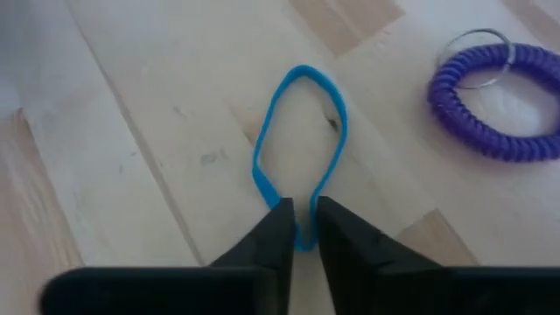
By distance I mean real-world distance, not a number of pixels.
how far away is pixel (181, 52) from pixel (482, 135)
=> I get 13.6 cm.
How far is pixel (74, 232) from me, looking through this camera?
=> 12.4 cm, roughly.
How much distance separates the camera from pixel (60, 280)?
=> It's roughly 3.4 cm from the lens.
